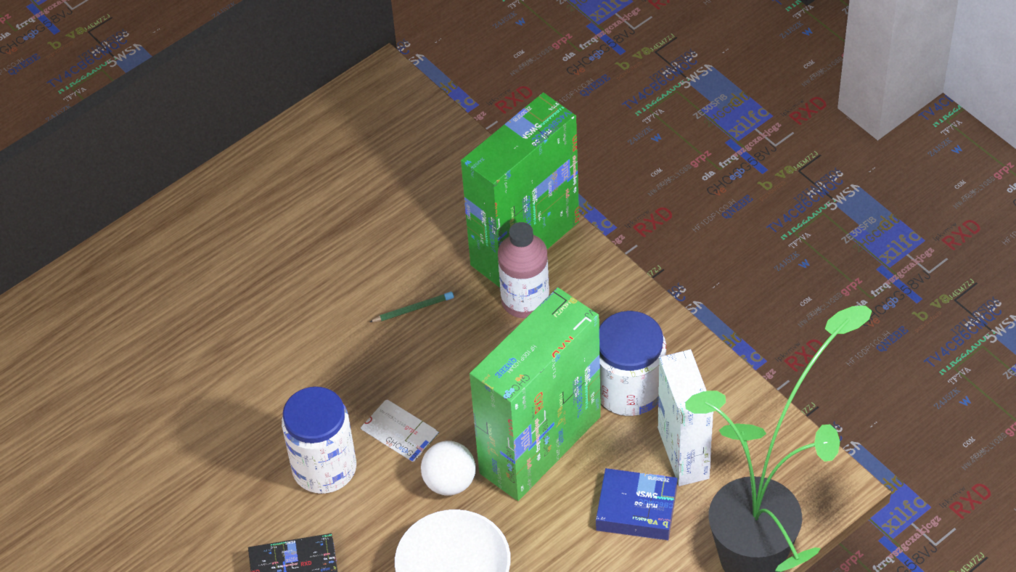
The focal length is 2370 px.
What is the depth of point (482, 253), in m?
3.074
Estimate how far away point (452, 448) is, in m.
2.886
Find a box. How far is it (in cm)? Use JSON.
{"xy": [636, 504], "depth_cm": 287.2}
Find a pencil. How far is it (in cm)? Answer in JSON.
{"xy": [414, 307], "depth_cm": 308.0}
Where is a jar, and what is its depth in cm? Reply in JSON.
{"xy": [630, 362], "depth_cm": 288.8}
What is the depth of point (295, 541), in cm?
286.8
